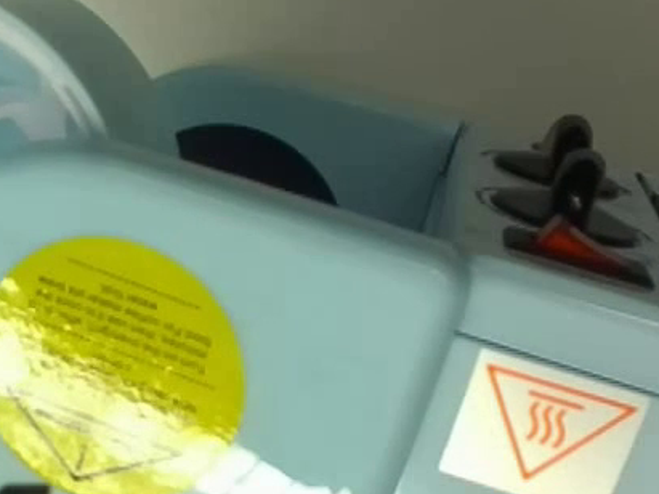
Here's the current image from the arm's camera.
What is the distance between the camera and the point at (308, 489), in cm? Approx. 26.6 centimeters.
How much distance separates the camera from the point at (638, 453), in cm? Approx. 26.1 centimeters.
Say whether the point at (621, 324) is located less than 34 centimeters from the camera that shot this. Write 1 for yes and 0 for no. 1
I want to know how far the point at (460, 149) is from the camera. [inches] Approx. 15.4 inches.
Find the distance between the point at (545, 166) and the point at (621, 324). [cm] Approx. 10.8 centimeters.
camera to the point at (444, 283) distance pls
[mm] Approx. 253 millimeters.
